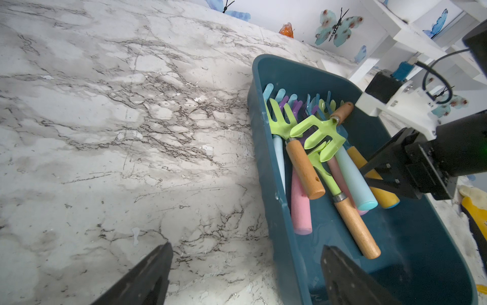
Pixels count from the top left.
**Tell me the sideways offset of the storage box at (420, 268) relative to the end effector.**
right by 24.5 centimeters

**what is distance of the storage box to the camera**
23.8 centimeters

